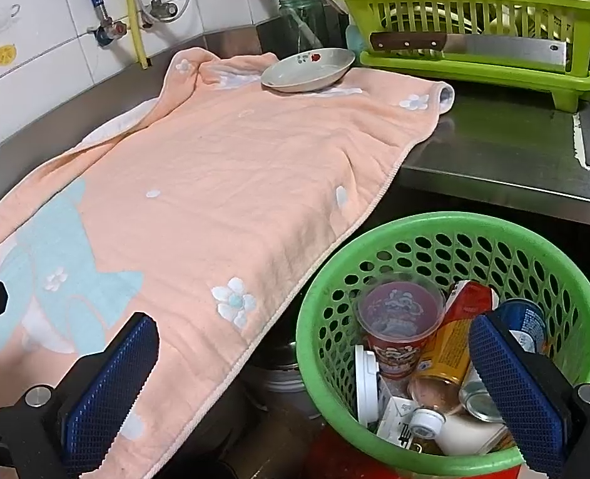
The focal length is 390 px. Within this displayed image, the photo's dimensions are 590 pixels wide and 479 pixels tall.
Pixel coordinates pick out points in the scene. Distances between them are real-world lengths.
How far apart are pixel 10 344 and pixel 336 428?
1.092 ft

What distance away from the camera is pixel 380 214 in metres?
0.472

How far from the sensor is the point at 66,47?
0.567m

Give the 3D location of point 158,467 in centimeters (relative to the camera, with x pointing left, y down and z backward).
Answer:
(10.7, 18.1, -25.0)

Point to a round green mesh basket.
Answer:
(437, 239)

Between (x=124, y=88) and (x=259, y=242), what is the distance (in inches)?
21.43

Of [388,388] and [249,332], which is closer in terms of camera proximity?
[249,332]

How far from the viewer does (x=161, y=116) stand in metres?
0.698

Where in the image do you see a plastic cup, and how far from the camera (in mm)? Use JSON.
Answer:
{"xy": [400, 320], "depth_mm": 382}

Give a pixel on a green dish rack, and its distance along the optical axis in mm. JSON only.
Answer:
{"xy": [468, 25], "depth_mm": 453}

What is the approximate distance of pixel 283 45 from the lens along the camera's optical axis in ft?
2.539

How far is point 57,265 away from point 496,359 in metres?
0.462

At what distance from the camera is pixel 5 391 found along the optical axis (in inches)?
10.45

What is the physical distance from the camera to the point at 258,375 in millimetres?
768

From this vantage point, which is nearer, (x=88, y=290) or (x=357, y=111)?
(x=88, y=290)

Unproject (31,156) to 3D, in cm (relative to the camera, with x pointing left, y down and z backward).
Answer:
(47.6, -13.8, -56.1)

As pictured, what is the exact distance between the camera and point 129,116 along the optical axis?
2.179 ft

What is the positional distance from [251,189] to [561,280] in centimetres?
34.3

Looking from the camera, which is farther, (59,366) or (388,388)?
(388,388)

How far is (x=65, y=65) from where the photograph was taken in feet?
1.900
